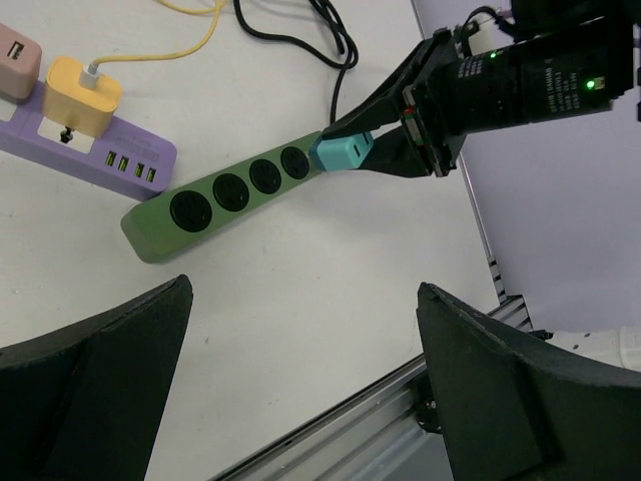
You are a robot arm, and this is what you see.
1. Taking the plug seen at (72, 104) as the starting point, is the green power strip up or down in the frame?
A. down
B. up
A
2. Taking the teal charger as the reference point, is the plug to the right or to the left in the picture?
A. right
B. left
B
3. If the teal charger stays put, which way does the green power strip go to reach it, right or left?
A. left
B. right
B
